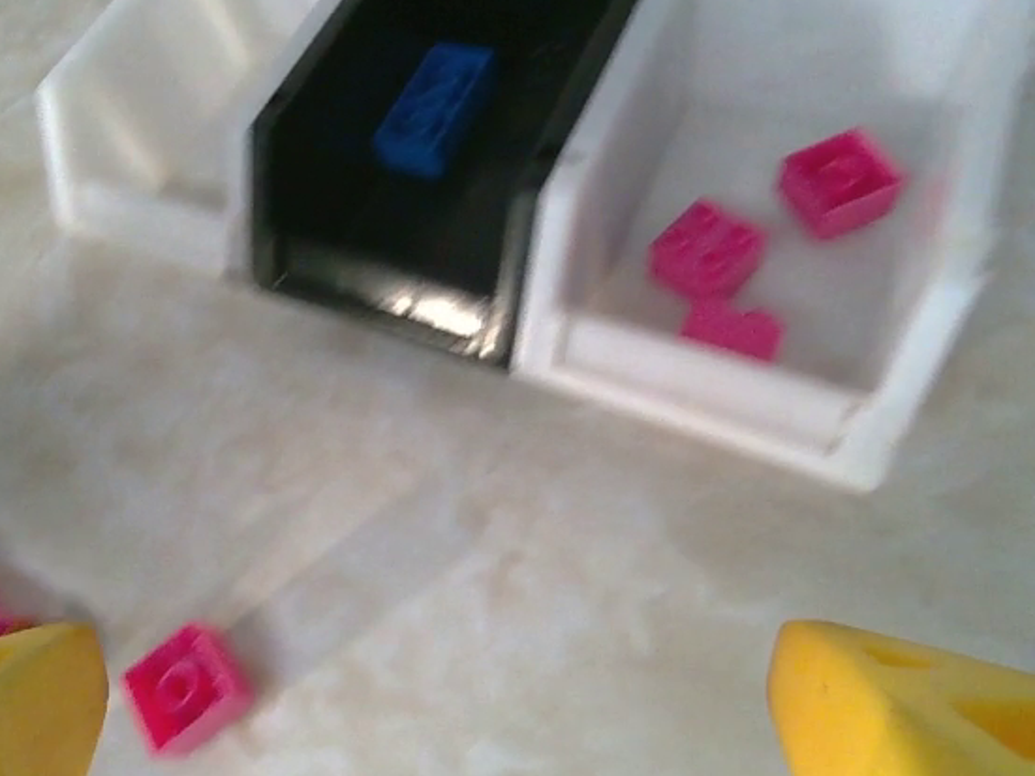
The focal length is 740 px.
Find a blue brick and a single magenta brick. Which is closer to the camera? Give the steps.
Blue brick: pixel (434, 108), depth: about 34.2 cm
Single magenta brick: pixel (183, 686), depth: about 24.9 cm
Depths: 24.9 < 34.2
Answer: single magenta brick
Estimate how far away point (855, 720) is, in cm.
7.7
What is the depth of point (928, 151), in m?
0.287
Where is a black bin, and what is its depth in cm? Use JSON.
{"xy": [397, 290], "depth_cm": 28.0}
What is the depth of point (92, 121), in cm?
34.8
